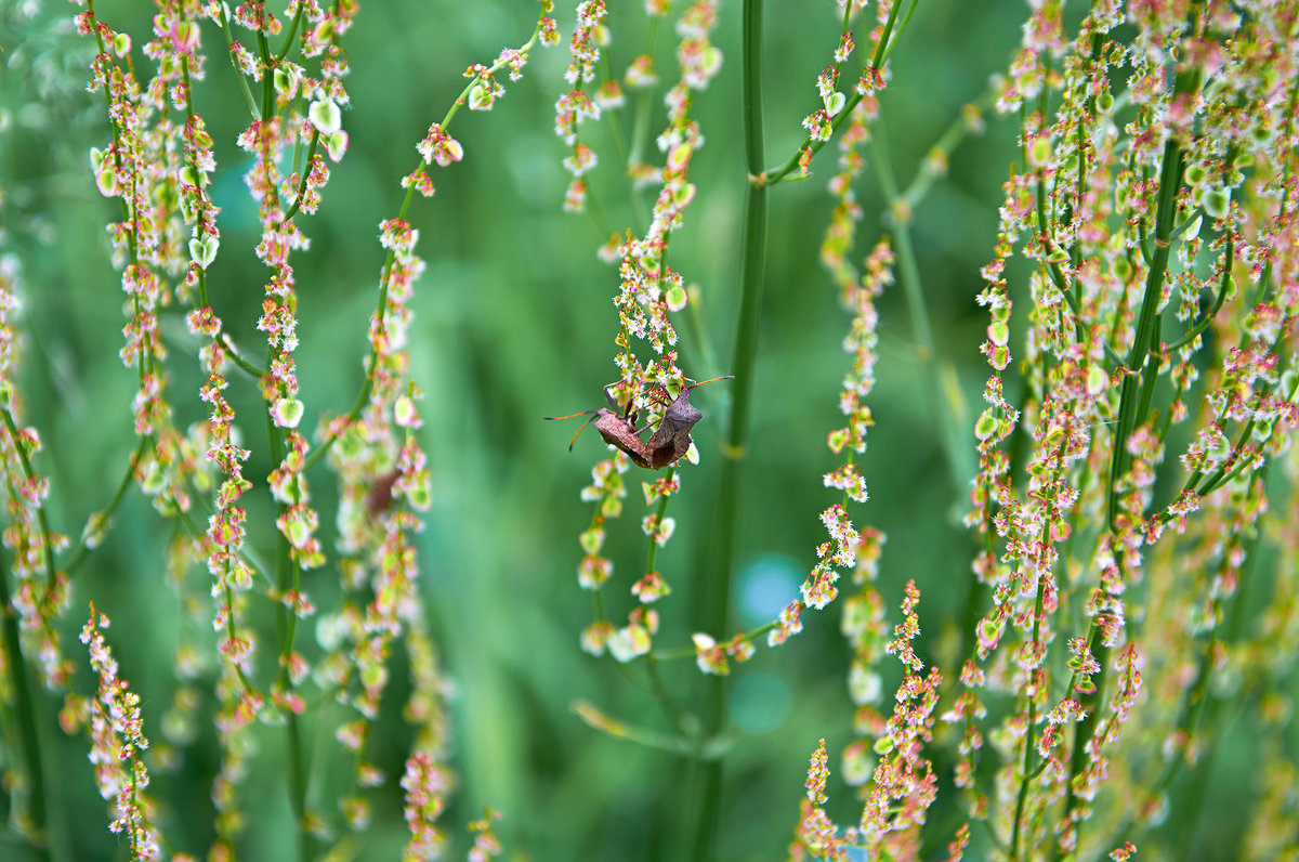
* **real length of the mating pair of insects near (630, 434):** 1.0 inches
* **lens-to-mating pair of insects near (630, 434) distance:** 10.0 inches
